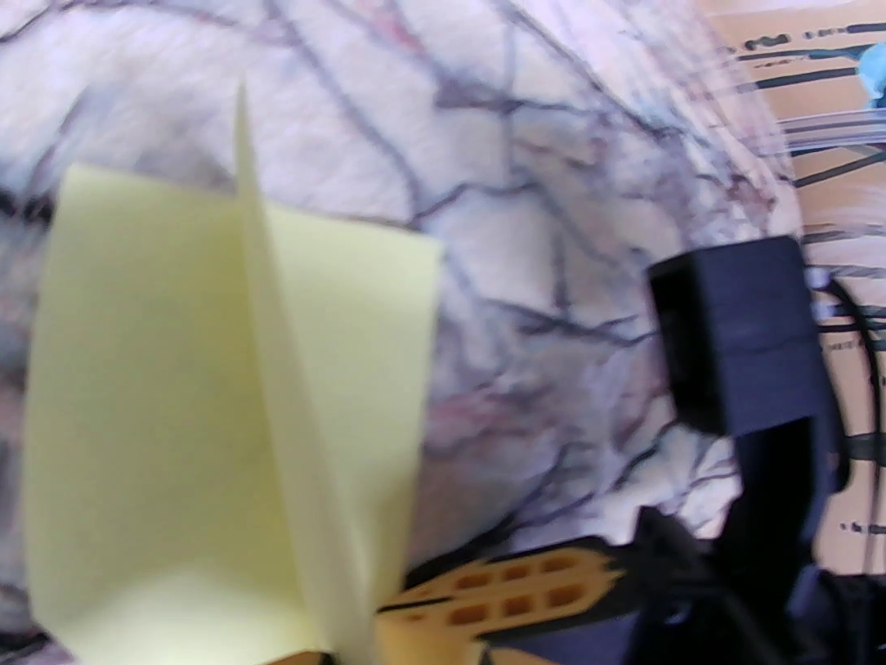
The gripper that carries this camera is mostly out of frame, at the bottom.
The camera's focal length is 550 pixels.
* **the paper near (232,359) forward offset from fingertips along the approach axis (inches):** 2
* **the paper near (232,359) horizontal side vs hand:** left
